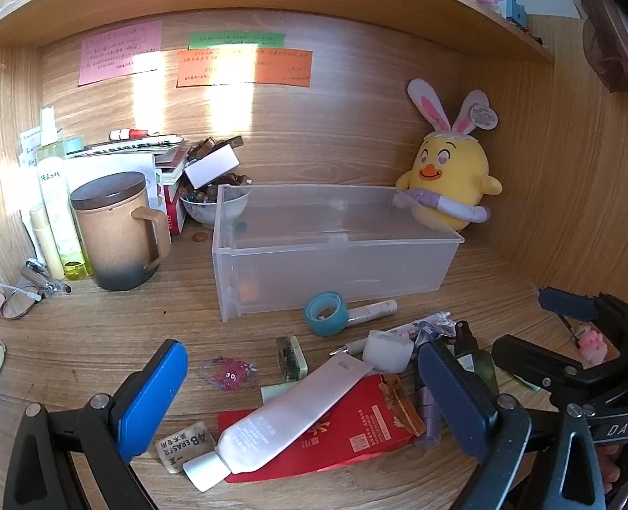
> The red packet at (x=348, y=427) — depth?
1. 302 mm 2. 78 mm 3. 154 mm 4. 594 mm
3.
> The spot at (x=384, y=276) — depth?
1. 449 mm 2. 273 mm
2.
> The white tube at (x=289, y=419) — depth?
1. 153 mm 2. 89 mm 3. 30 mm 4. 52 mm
1.
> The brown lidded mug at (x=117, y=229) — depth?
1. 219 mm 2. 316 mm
1.
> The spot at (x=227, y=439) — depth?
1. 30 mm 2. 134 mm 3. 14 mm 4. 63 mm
2.
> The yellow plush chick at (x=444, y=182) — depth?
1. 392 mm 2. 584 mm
1.
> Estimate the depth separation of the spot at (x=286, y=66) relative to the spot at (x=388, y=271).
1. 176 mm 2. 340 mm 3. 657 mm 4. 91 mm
4.
